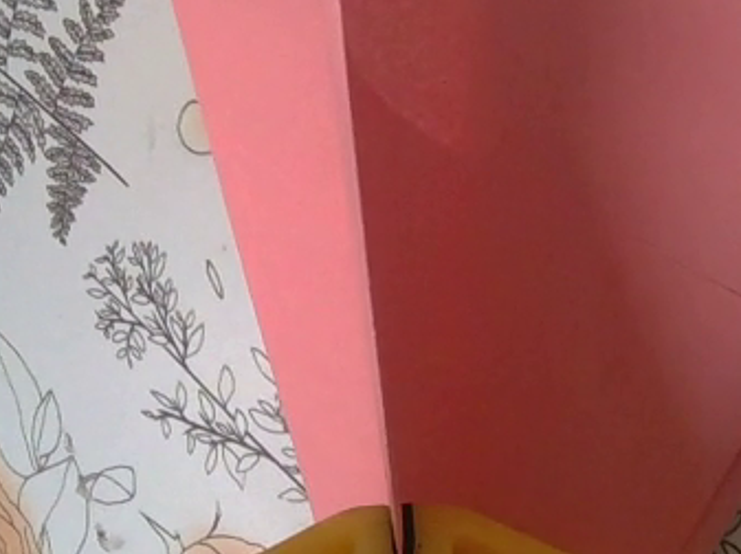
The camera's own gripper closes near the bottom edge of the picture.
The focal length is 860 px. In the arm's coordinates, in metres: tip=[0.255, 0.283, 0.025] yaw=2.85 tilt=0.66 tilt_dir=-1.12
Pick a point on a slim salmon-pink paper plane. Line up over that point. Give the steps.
Slim salmon-pink paper plane: pixel (596, 9)
Where the gripper would land: (450, 516)
Gap right in the image ≈ 0.021 m
Gap up in the image ≈ 0.059 m
Image right, in the arm's axes = (cos(yaw), sin(yaw)) = (cos(2.85), sin(2.85)) = (-0.958, 0.287)
Image up, in the arm's axes = (-sin(yaw), cos(yaw)) = (-0.287, -0.958)
Move = gap right × image right + gap up × image up = 0.021 × (-0.958, 0.287) + 0.059 × (-0.287, -0.958) = (-0.037, -0.050) m
New position = tip + move = (0.255, 0.283) + (-0.037, -0.050) = (0.218, 0.233) m
Length of the move = √((-0.037)² + (-0.050)²) = 0.062 m
Lined up before moving (within 0.02 m)? 0.062 ≥ 0.02, so no
